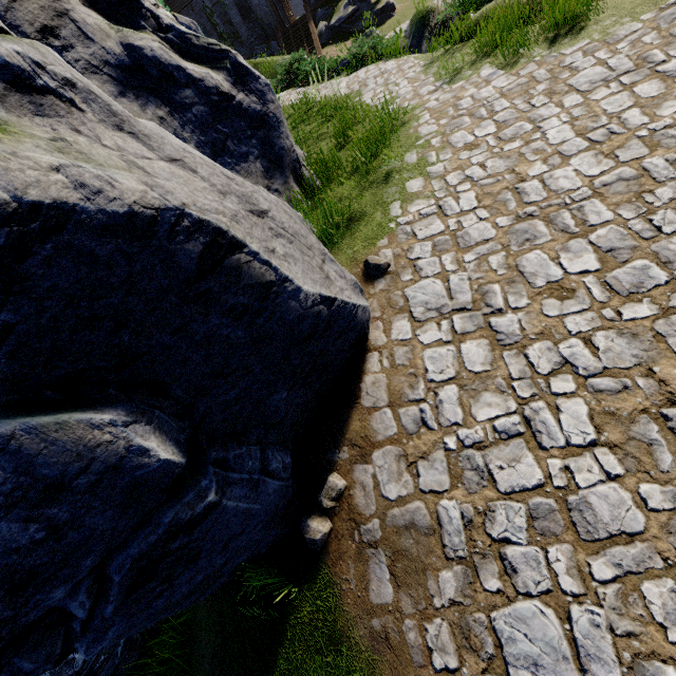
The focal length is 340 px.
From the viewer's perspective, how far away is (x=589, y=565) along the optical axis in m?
2.22

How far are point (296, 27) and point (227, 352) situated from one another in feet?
127

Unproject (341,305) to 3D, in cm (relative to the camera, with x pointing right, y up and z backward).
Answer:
(3, 26, -276)

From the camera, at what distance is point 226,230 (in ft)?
6.05

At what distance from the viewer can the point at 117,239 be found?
1541 mm

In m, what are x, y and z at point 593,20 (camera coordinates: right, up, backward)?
(3.90, 4.86, -5.17)

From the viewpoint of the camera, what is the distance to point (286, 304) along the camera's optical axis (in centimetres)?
224

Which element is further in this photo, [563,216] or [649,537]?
[563,216]

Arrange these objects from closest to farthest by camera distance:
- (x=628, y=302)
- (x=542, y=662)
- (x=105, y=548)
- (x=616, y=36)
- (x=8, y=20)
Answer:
(x=105, y=548), (x=542, y=662), (x=628, y=302), (x=8, y=20), (x=616, y=36)

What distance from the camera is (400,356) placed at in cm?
340

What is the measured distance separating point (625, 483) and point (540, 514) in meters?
0.60

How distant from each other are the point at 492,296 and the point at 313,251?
6.22ft

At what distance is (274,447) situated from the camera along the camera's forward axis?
2.77 metres

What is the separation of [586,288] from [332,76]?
612 inches

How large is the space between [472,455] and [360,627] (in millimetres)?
1607

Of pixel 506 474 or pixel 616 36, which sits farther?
pixel 616 36

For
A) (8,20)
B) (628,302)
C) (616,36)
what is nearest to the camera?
(628,302)

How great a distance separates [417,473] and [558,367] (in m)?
1.48

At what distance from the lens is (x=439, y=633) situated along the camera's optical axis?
2.42m

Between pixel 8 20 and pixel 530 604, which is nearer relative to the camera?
pixel 530 604

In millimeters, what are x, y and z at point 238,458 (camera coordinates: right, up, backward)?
(-711, -861, -2406)

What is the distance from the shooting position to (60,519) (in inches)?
62.4

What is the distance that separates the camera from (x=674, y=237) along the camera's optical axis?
2.94 m
